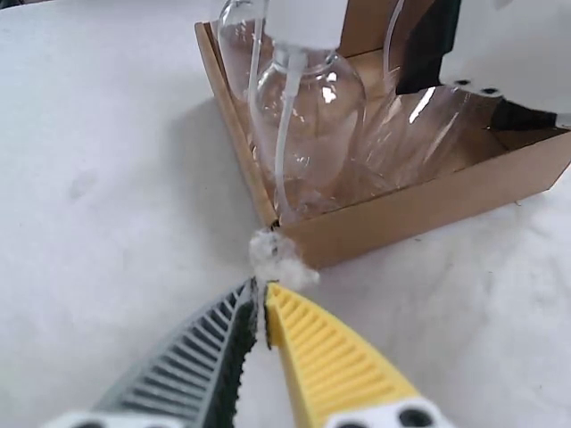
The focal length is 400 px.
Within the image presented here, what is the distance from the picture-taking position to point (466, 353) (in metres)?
0.172

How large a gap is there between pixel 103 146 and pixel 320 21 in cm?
19.4

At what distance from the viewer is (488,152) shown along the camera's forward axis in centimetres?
23.3

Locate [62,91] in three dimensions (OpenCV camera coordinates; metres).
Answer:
(-0.167, -0.093, 0.302)

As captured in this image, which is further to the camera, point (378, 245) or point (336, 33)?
point (378, 245)

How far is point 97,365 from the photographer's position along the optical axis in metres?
0.181

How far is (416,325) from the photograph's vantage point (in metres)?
0.181

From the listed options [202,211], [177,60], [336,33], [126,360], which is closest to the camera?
[336,33]

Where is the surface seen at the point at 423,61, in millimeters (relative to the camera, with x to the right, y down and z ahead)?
(45, -50, 133)

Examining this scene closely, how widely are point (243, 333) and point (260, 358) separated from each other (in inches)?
2.87

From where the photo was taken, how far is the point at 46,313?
0.197 meters

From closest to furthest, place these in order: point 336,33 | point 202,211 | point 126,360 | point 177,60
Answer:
point 336,33 < point 126,360 < point 202,211 < point 177,60

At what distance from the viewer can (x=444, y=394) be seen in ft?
0.537

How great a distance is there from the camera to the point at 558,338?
0.566 feet

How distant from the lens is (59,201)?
239 mm

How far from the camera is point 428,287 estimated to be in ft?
0.626

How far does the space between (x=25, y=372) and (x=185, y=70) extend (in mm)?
223

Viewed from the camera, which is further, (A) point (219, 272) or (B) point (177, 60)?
(B) point (177, 60)

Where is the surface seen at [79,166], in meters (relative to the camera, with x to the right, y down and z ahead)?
(-0.130, -0.031, 0.255)

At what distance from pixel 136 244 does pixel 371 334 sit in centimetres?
13.0

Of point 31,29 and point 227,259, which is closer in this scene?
point 227,259

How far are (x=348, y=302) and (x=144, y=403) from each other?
12.3 cm

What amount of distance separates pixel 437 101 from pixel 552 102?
0.158 metres
